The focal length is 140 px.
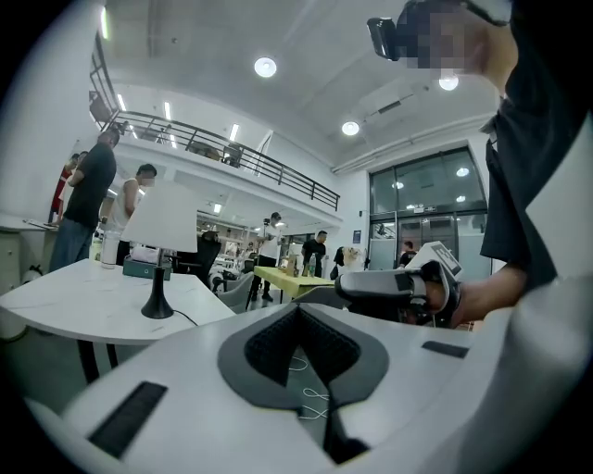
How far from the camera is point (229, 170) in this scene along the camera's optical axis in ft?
9.281

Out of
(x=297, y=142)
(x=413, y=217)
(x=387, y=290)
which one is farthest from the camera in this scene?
(x=297, y=142)

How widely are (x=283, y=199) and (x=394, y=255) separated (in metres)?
3.512

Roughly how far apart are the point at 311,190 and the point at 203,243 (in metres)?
3.716

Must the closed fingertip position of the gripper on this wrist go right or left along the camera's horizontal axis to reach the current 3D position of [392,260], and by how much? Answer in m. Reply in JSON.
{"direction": "right", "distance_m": 2.770}

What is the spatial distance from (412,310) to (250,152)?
429.7 cm

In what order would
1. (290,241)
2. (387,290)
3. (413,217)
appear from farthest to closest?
1. (290,241)
2. (413,217)
3. (387,290)

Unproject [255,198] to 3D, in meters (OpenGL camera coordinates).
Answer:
(-1.070, 0.996, -3.490)

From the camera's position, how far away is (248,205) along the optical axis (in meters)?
4.105

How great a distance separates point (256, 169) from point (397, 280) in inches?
155.96

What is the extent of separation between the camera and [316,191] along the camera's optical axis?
15.548 ft

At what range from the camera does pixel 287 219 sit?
17.202 ft

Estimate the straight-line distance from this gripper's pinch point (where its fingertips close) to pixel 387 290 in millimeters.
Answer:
84

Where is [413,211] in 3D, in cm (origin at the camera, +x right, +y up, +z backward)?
(329.4, 71.4, -324.3)

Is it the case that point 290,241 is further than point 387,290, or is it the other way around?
point 290,241

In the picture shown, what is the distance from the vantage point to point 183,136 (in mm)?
2577

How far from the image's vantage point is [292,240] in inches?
297.89

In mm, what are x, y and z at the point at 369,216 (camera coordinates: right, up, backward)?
(2430, 694, -4358)

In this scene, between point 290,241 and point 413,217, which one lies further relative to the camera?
point 290,241

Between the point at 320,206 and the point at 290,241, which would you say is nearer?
the point at 320,206

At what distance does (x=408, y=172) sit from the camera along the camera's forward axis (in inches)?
138.96

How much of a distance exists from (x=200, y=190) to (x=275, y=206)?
7.115ft

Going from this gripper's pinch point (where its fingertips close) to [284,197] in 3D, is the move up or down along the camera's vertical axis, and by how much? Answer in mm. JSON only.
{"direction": "up", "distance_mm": 1115}

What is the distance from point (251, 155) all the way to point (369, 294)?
13.472 feet

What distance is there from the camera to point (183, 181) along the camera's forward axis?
2842mm

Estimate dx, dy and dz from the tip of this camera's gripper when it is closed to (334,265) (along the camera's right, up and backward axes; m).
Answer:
(1.350, -0.954, -4.697)

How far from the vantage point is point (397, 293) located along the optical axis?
12.0cm
